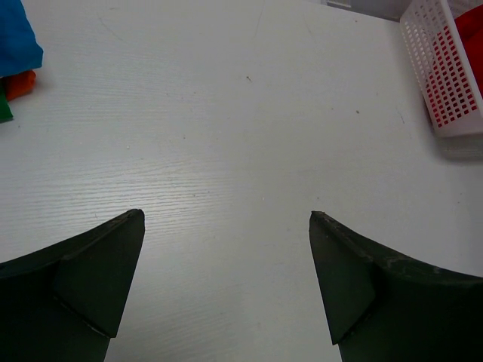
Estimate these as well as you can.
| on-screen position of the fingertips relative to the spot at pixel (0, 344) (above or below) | above |
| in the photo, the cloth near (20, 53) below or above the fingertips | above |
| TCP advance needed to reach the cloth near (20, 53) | 18 cm |
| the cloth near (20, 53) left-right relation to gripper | left |
